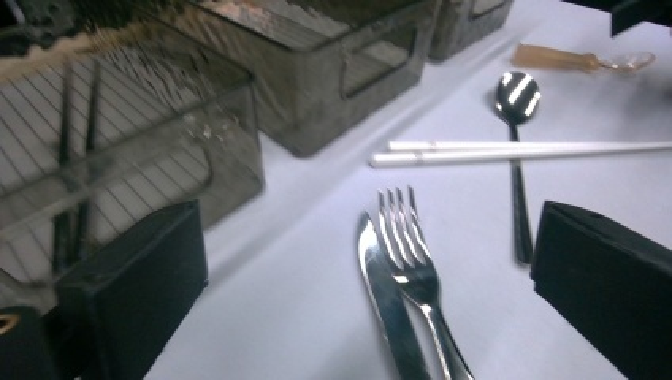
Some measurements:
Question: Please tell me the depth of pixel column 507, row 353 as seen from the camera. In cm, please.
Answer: Estimated at 15.9 cm.

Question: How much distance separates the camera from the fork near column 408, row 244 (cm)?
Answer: Approximately 19.3 cm.

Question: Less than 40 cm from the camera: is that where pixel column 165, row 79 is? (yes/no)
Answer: Yes.

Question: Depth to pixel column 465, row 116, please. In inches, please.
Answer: Its depth is about 10.9 in.

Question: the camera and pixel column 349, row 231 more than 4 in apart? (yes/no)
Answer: Yes.

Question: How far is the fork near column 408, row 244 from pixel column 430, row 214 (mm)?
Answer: Around 29 mm, point to point.

